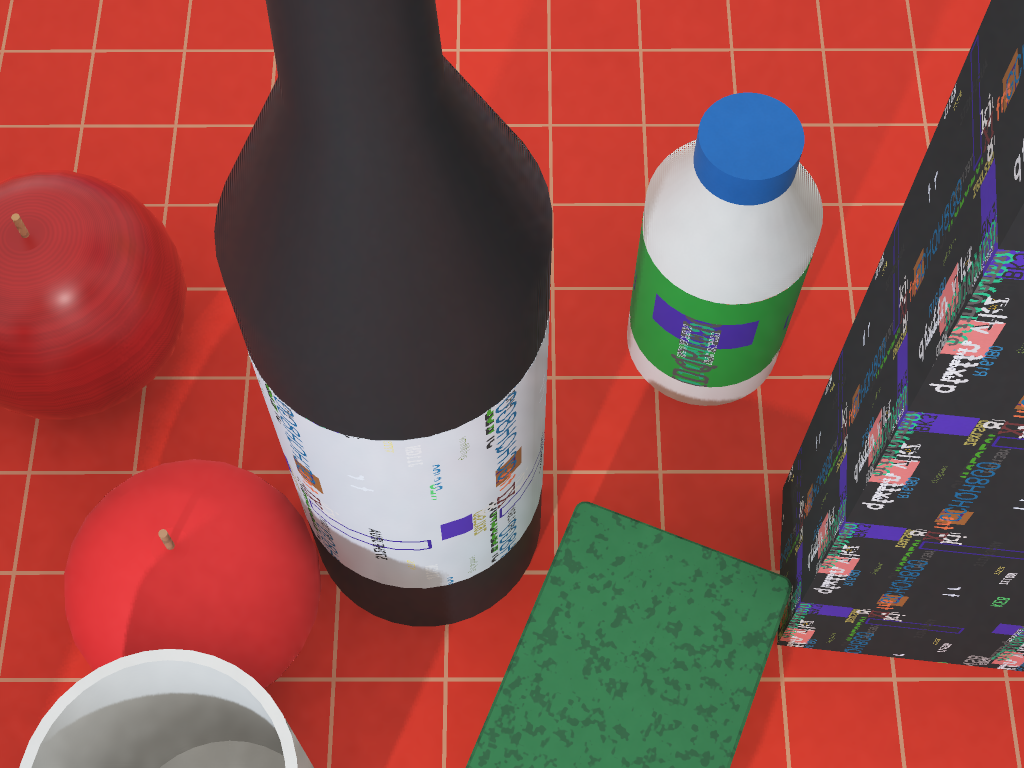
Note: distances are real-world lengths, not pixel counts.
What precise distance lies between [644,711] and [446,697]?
0.072m

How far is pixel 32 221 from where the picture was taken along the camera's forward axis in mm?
465

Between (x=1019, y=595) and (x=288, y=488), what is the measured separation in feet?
0.777

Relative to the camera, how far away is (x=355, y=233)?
29.6 cm

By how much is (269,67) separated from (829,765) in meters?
0.333

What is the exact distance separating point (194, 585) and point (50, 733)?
6.0 centimetres

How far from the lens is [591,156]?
1.861 feet

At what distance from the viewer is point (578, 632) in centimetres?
44.6

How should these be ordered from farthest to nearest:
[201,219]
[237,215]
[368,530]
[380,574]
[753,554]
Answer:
[201,219], [753,554], [380,574], [368,530], [237,215]

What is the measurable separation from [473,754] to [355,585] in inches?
2.70

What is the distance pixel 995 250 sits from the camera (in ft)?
0.864

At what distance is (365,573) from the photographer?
449 mm

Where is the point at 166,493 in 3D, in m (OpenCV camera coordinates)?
(-0.100, 0.032, 0.435)

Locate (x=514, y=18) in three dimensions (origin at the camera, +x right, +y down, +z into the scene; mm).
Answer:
(1, -146, 596)

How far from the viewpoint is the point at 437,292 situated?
1.014 ft

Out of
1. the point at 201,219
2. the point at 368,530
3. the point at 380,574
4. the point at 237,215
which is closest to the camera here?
the point at 237,215

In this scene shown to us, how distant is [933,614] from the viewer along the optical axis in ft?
1.441

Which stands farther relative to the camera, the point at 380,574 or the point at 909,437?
the point at 380,574

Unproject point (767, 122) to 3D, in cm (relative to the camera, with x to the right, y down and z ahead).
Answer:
(7.3, -7.4, 42.5)

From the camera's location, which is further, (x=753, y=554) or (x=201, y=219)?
(x=201, y=219)

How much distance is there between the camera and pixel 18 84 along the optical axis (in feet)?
1.911

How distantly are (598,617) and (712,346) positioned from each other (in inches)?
3.80

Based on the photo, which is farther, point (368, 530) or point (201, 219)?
point (201, 219)
